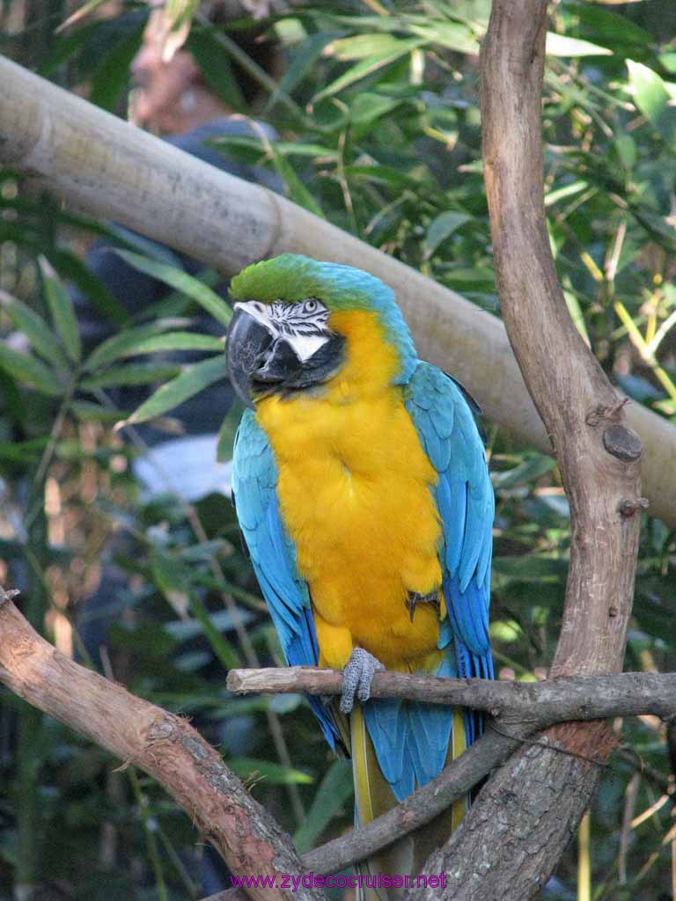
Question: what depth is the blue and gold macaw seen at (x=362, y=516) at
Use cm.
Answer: 122.2 centimetres.

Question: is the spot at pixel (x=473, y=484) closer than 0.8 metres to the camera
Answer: No.

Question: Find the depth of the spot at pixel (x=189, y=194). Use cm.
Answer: 126.6 centimetres.

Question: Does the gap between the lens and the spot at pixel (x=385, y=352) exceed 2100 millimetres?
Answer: No.

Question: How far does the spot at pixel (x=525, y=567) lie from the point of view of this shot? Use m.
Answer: 1.440 metres.

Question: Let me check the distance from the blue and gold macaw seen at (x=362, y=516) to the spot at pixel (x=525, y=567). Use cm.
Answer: 26.9 centimetres.

